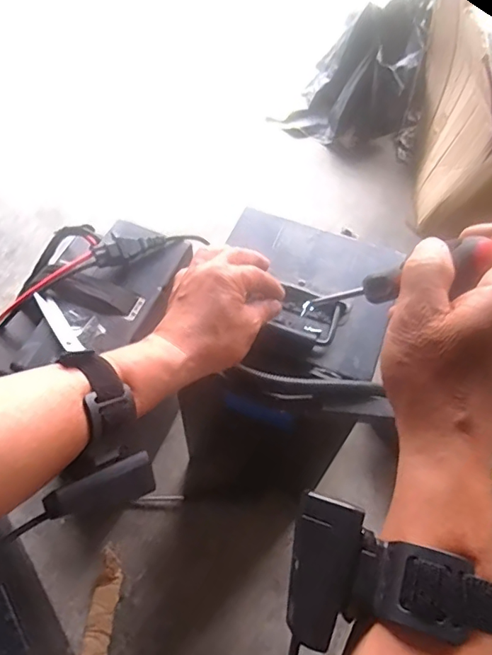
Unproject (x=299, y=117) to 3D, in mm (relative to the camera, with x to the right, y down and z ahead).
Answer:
(124, -484, 1168)

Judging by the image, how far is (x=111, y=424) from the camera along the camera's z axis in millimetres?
320

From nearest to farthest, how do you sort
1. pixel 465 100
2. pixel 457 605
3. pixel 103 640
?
1. pixel 457 605
2. pixel 103 640
3. pixel 465 100

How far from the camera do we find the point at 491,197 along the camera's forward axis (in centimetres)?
86.5

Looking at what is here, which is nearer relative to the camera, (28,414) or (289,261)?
(28,414)

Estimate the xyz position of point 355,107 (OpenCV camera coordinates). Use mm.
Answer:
(235, -474, 1092)

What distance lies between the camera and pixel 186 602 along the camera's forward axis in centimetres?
65.3

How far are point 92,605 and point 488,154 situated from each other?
0.916m

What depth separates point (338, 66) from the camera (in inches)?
46.10

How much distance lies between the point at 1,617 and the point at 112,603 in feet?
0.555

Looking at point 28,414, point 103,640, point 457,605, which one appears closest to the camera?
point 457,605

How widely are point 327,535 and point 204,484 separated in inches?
19.80

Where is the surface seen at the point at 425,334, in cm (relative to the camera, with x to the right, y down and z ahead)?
(9.3, 0.4, 26.0)

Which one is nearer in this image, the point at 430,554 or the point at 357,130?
the point at 430,554

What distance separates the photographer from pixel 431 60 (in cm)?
98.7

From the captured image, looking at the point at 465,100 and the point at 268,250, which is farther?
the point at 465,100

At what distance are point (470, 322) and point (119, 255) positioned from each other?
15.68 inches

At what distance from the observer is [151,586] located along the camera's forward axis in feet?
2.164

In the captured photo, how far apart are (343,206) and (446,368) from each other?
85.2cm

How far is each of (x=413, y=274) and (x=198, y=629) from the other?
58.1cm

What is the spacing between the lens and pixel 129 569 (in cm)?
66.7

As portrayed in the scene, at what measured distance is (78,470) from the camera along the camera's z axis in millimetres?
321

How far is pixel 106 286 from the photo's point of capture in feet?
1.787
